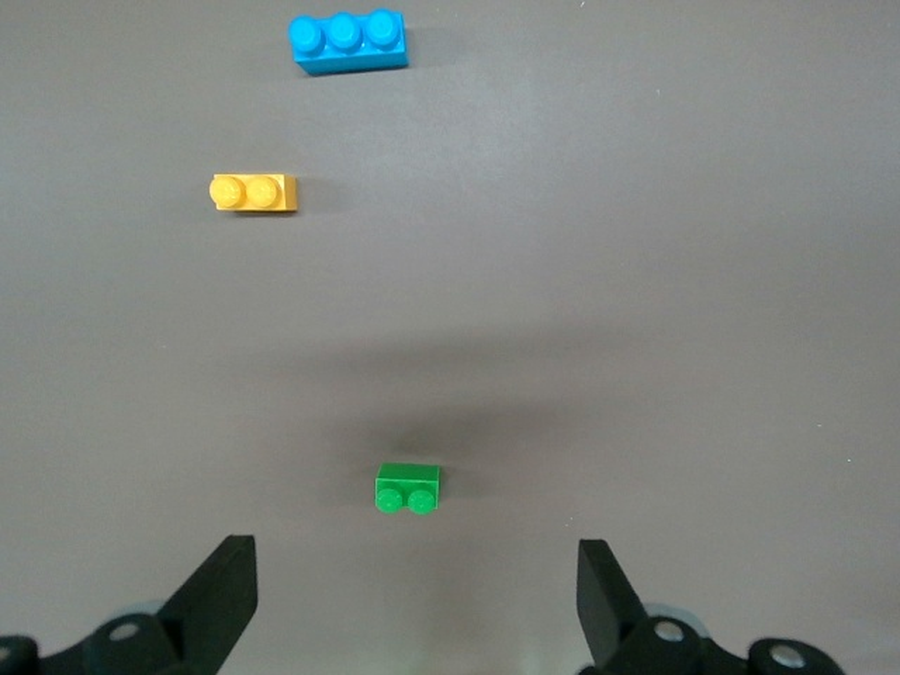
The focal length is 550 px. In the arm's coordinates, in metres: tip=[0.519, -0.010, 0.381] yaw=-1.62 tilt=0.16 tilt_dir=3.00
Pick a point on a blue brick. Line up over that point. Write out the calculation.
Blue brick: at (345, 42)
Spot straight below the gripper: (449, 311)
Gap right in the picture ≈ -0.079 m
Gap up in the picture ≈ 0.230 m
Picture right, in the arm's axes = (cos(yaw), sin(yaw)) = (cos(-1.62), sin(-1.62)) = (-0.049, -0.999)
Picture up, in the arm's axes = (-sin(yaw), cos(yaw)) = (0.999, -0.049)
Move = gap right × picture right + gap up × picture up = -0.079 × (-0.049, -0.999) + 0.230 × (0.999, -0.049) = (0.234, 0.068) m
Target = tip + move = (0.519, -0.010) + (0.234, 0.068) = (0.753, 0.058) m
Distance to move = √(0.234² + 0.068²) = 0.244 m
Already lined up (within 0.02 m)? 0.244 ≥ 0.02, so no
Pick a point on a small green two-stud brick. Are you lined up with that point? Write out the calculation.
Small green two-stud brick: at (411, 485)
Spot straight below the gripper: (449, 311)
Gap right in the picture ≈ -0.040 m
Gap up in the picture ≈ -0.166 m
Picture right, in the arm's axes = (cos(yaw), sin(yaw)) = (cos(-1.62), sin(-1.62)) = (-0.049, -0.999)
Picture up, in the arm's axes = (-sin(yaw), cos(yaw)) = (0.999, -0.049)
Move = gap right × picture right + gap up × picture up = -0.040 × (-0.049, -0.999) + (-0.166) × (0.999, -0.049) = (-0.164, 0.048) m
Target = tip + move = (0.519, -0.010) + (-0.164, 0.048) = (0.355, 0.038) m
Distance to move = √((-0.164)² + 0.048²) = 0.171 m
Lined up (within 0.02 m)? 0.171 ≥ 0.02, so no
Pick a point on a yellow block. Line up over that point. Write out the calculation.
Yellow block: at (232, 190)
Spot straight below the gripper: (449, 311)
Gap right in the picture ≈ -0.184 m
Gap up in the picture ≈ 0.117 m
Picture right, in the arm's axes = (cos(yaw), sin(yaw)) = (cos(-1.62), sin(-1.62)) = (-0.049, -0.999)
Picture up, in the arm's axes = (-sin(yaw), cos(yaw)) = (0.999, -0.049)
Move = gap right × picture right + gap up × picture up = -0.184 × (-0.049, -0.999) + 0.117 × (0.999, -0.049) = (0.126, 0.178) m
Target = tip + move = (0.519, -0.010) + (0.126, 0.178) = (0.645, 0.168) m
Distance to move = √(0.126² + 0.178²) = 0.218 m
Already lined up (within 0.02 m)? 0.218 ≥ 0.02, so no
